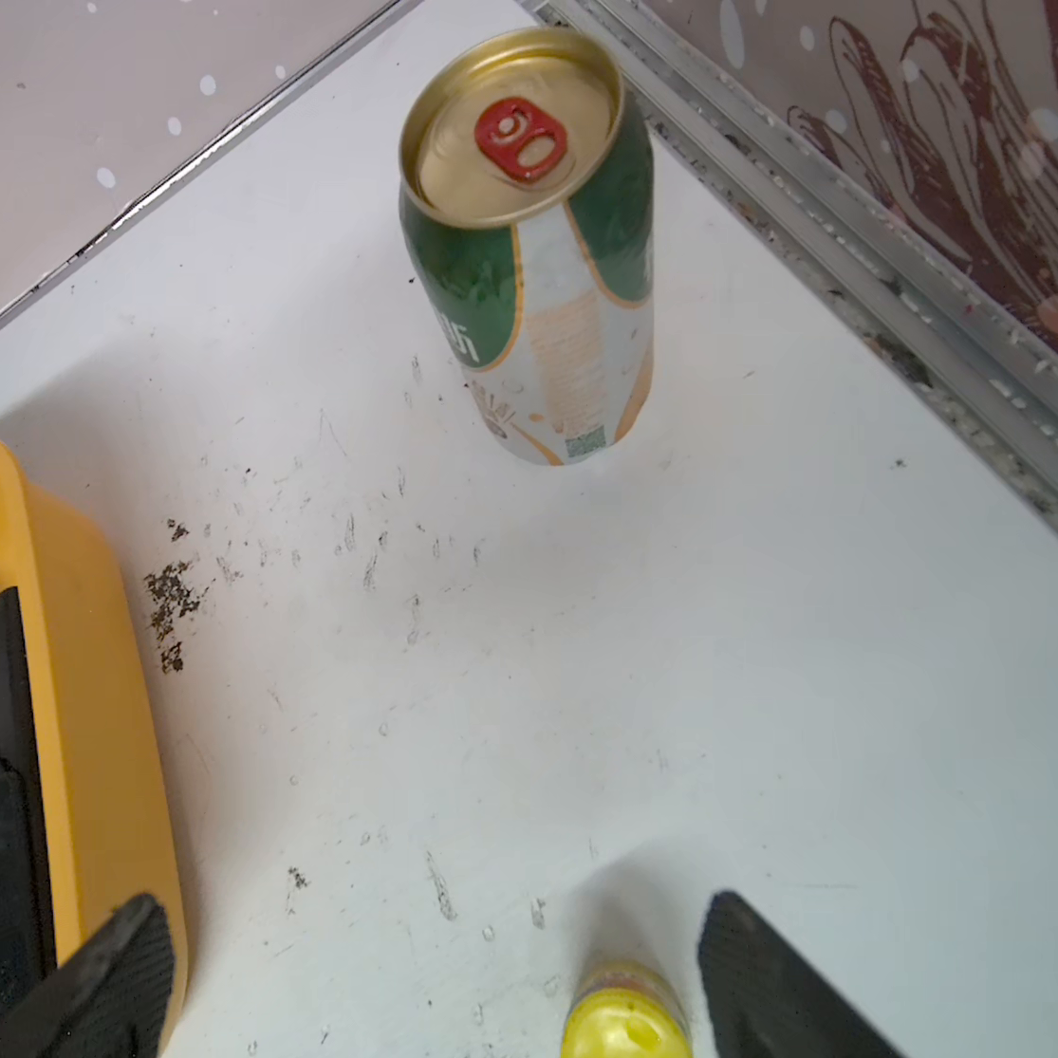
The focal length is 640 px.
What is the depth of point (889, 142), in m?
0.262
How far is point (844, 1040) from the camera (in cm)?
6.7
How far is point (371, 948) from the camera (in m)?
0.219
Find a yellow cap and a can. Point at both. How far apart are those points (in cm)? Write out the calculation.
Yellow cap: at (625, 1053), depth ≈ 16.2 cm
Can: at (525, 136), depth ≈ 14.9 cm
Difference in the image plane ≈ 21.0 cm
Depth difference = 16.2 - 14.9 = 1.3 cm
Total distance = √(difference in the image plane² + depth difference²) = √(21.0² + 1.3²) = 21.0 cm
